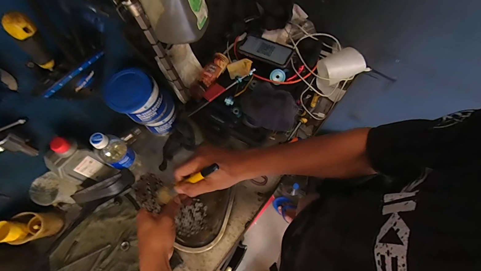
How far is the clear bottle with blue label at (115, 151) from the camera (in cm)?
59.1
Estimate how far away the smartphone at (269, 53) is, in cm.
68.4
